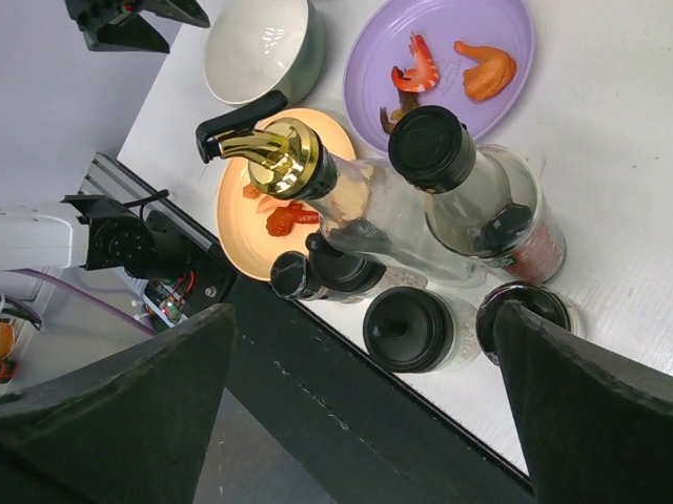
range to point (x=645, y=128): 0.350 m
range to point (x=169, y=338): 0.110 m
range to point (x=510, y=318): 0.130 m
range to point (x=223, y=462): 0.524 m
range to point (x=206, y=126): 0.165 m
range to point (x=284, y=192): 0.192 m
